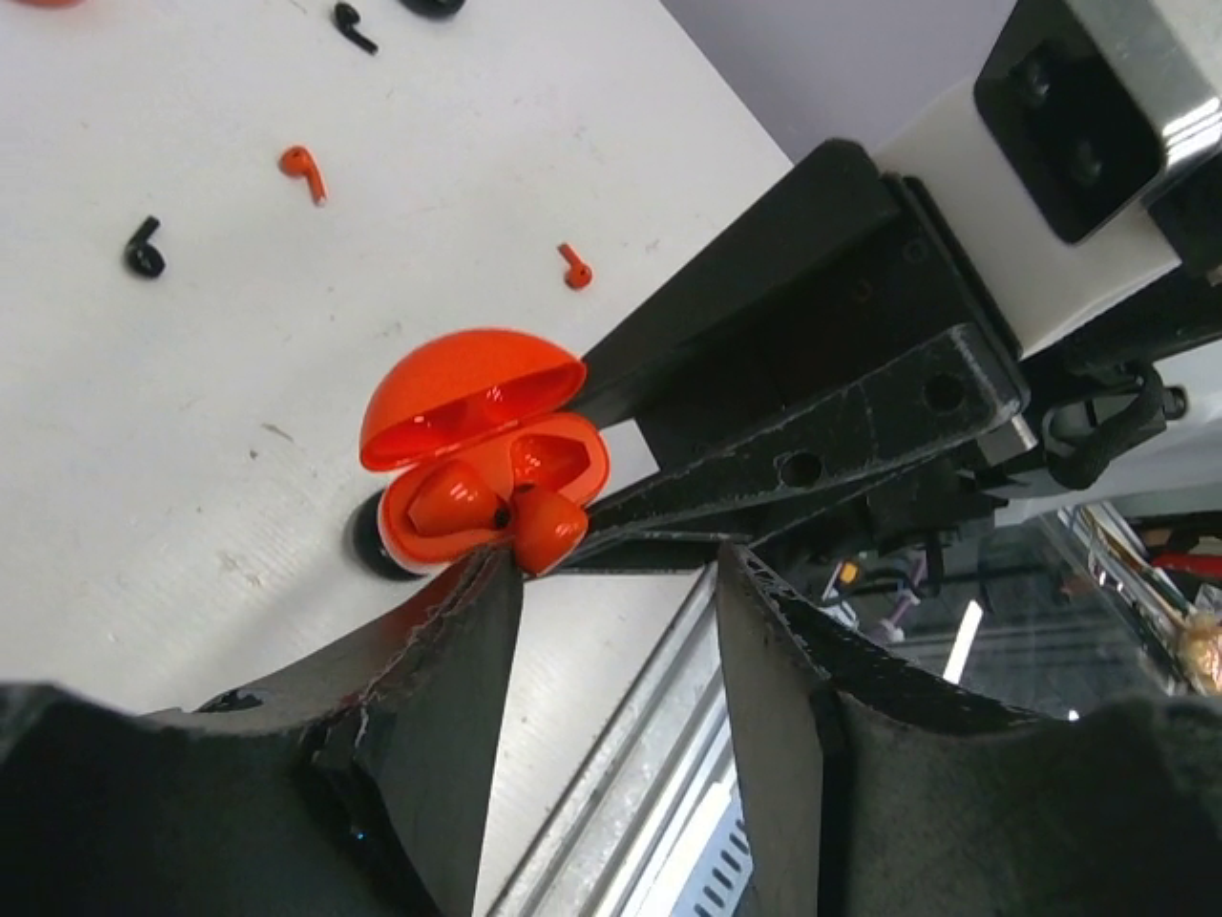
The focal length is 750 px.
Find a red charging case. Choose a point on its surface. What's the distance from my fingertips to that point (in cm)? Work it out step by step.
Where the fingertips would meet: at (612, 557), depth ~ 14.9 cm
Red charging case: at (478, 396), depth ~ 14.1 cm
Forward = object depth - fingertip depth = 14.1 - 14.9 = -0.8 cm
Right of the fingertips ~ -2.5 cm
Down from the fingertips ~ -3.1 cm
Distance = sqrt(forward**2 + right**2 + down**2) = sqrt((-0.8)**2 + (-2.5)**2 + (-3.1)**2) = 4.1 cm
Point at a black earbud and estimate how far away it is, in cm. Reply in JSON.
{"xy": [146, 262], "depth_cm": 35.0}
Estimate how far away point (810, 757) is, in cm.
7.2
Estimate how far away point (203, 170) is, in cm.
38.2
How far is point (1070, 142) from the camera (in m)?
0.137
